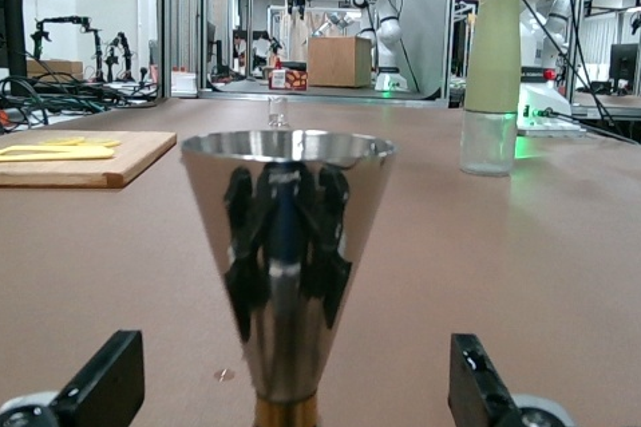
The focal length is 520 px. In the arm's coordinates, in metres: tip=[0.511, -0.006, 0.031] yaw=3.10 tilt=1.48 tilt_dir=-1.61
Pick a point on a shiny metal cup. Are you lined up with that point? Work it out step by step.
Shiny metal cup: at (287, 261)
Where the gripper would land if lowered vertically: (298, 391)
Gap right in the image ≈ -0.001 m
Gap up in the image ≈ -0.027 m (as if seen from straight overhead; perspective puts the point's pixel above the landing spot)
Image right, in the arm's axes = (cos(yaw), sin(yaw)) = (cos(3.10), sin(3.10)) = (-0.999, 0.042)
Image up, in the arm's axes = (-sin(yaw), cos(yaw)) = (-0.042, -0.999)
Move = gap right * image right + gap up * image up = -0.001 * (-0.999, 0.042) + (-0.027) * (-0.042, -0.999) = (0.002, 0.027) m
Goal = tip + move = (0.511, -0.006) + (0.002, 0.027) = (0.513, 0.021) m
Distance to move = sqrt(0.002^2 + 0.027^2) = 0.027 m
Lined up (within 0.02 m)? 0.027 >= 0.02, so no
